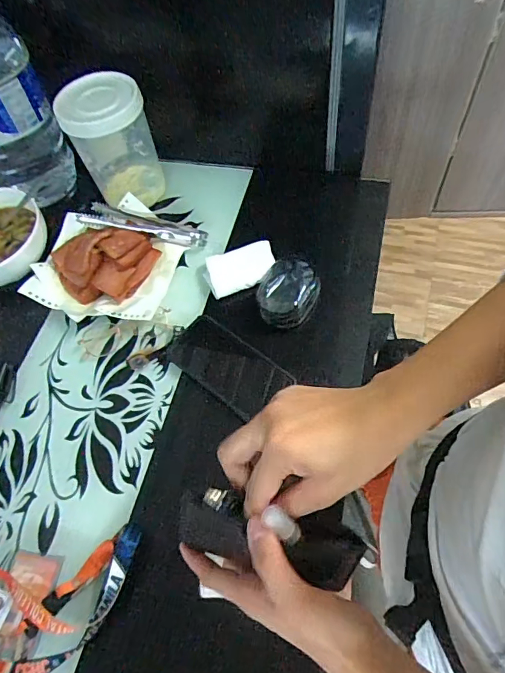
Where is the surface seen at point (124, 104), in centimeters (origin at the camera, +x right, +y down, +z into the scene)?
(-18.3, -33.2, 62.5)

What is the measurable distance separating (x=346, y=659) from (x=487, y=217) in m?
1.680

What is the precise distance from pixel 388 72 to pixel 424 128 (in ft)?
0.834

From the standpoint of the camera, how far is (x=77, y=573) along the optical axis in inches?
18.60

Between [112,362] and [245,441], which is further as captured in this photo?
[112,362]

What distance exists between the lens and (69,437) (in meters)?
0.558

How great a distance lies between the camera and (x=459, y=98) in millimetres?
1309

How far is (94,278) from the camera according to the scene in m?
0.619

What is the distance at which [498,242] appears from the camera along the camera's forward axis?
5.121 feet

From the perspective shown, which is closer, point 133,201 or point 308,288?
point 308,288

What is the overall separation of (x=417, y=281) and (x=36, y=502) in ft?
4.420

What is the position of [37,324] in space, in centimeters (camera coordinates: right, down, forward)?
(-30.9, -1.7, 62.9)

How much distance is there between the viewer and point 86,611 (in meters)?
0.448

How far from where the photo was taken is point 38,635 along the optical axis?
0.436m

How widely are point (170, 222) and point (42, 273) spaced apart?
0.679 ft

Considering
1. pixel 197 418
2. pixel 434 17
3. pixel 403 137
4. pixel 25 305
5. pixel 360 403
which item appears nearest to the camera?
pixel 360 403

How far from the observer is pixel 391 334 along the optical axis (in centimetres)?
106.7

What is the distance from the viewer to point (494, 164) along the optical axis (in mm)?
1414

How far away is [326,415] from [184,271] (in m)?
0.456

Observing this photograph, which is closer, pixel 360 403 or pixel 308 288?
pixel 360 403

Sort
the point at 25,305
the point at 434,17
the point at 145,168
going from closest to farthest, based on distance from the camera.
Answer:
the point at 25,305 → the point at 145,168 → the point at 434,17

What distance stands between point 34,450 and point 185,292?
0.294m

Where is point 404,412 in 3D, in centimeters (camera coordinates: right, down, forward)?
(9.5, 4.7, 27.2)
